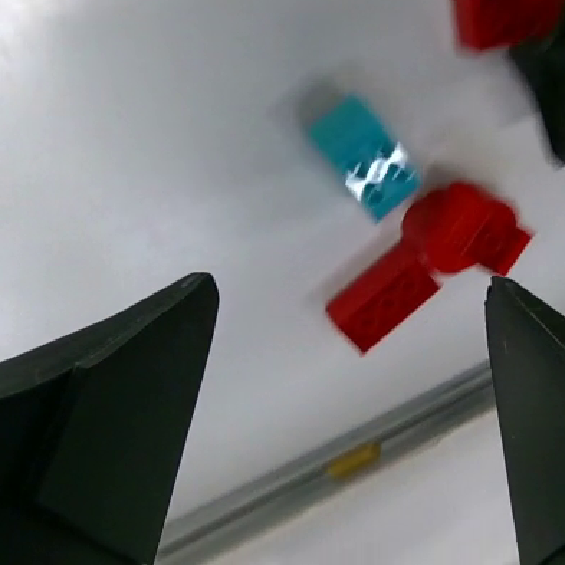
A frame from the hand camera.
<question>Someone meant to say 'the right one' of the metal rail at pixel [479, 401] and the cyan lego at pixel [363, 153], as the camera sees them, but said 'the left one' by mistake. Which did they intend, the cyan lego at pixel [363, 153] or the metal rail at pixel [479, 401]?
A. the cyan lego
B. the metal rail</question>
<answer>B. the metal rail</answer>
<question>If a tool sits on the right side of the metal rail at pixel [479, 401] in the camera's view and pushes it sideways, will the metal rail at pixel [479, 401] move away from the gripper?
A. yes
B. no</question>
<answer>B. no</answer>
<question>If this image is rotated 90 degrees clockwise, would the red brick at pixel [508, 7] end up above or below the gripper?
A. below
B. above</question>
<answer>A. below</answer>
<question>Looking from the camera, where would a wedge on the cyan lego at pixel [363, 153] stop it from drifting sideways into the red brick at pixel [508, 7], right or left?
A. right
B. left</question>
<answer>A. right</answer>
<question>Working up from the photo's lower edge, would the metal rail at pixel [479, 401] be met sooner than the red brick at pixel [508, 7]?
A. no
B. yes</question>
<answer>B. yes</answer>
